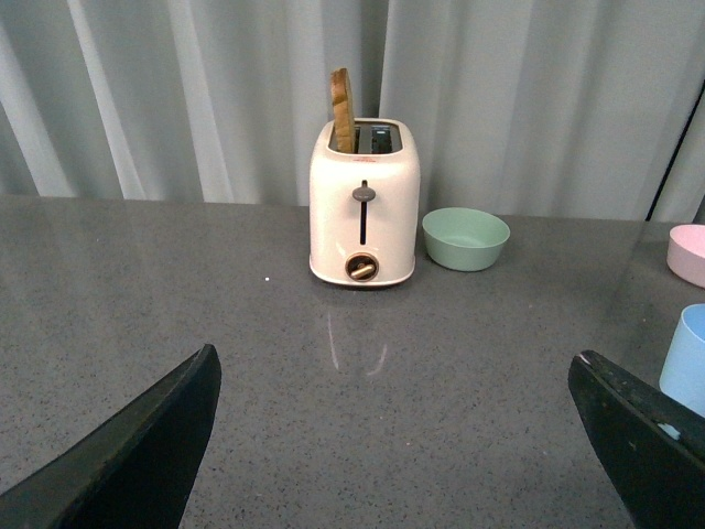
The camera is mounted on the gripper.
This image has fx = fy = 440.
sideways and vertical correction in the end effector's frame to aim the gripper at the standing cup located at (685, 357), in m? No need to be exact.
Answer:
Right by 0.28 m, then down by 0.19 m.
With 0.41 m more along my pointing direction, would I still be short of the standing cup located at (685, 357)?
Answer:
Nope.
